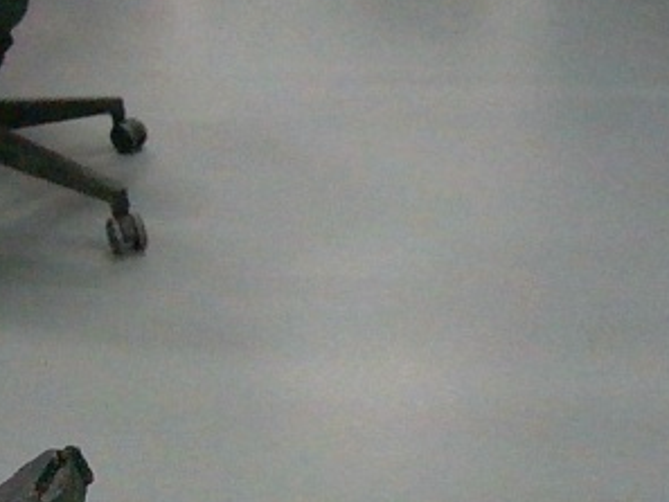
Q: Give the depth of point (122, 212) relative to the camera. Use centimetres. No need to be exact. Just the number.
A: 131
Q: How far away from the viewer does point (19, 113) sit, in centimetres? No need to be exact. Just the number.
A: 155
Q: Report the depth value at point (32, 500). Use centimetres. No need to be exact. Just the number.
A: 9
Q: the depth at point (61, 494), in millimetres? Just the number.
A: 97
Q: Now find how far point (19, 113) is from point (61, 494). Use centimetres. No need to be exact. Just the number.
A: 156
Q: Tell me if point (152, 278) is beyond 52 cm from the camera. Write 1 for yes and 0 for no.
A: 1
